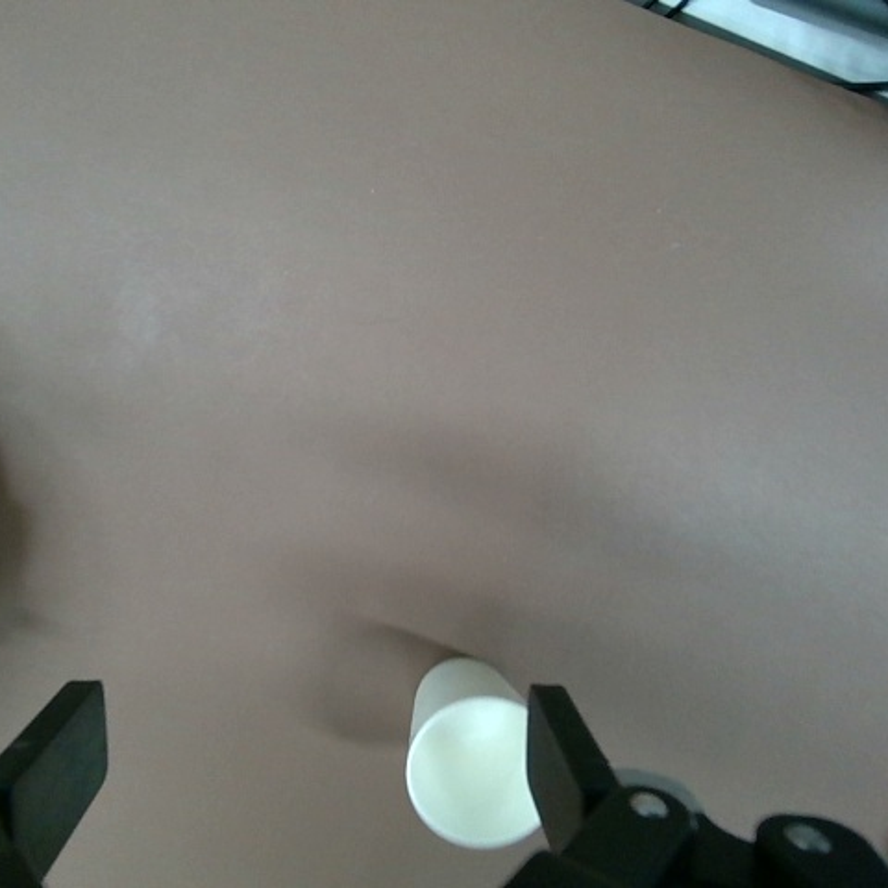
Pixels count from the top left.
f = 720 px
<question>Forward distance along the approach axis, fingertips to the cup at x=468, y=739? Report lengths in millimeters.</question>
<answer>189</answer>
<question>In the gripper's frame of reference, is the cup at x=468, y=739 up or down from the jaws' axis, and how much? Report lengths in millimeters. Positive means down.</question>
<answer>100</answer>
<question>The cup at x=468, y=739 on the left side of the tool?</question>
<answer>no</answer>
